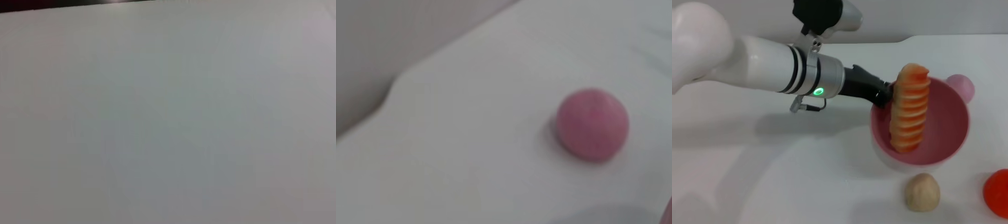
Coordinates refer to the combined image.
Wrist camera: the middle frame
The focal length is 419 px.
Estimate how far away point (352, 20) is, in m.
0.346
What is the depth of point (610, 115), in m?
0.360
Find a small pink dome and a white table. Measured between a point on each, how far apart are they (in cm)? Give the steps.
Small pink dome: pixel (593, 123), depth ≈ 35.5 cm
White table: pixel (474, 123), depth ≈ 38.8 cm
Difference in the image plane ≈ 10.6 cm
Depth difference = 38.8 − 35.5 = 3.3 cm
Distance = √(difference in the image plane² + depth difference²) = √(10.6² + 3.3²) = 11.1 cm
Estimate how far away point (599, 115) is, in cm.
35.7
